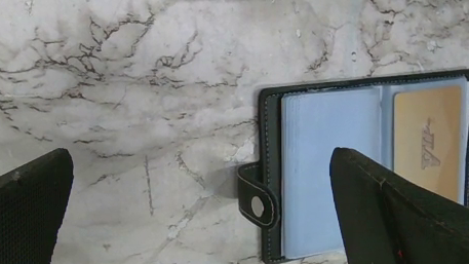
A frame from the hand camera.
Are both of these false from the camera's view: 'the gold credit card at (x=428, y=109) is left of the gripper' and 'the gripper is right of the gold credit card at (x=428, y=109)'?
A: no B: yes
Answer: B: yes
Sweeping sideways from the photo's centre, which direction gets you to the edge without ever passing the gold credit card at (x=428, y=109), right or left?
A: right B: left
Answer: B: left
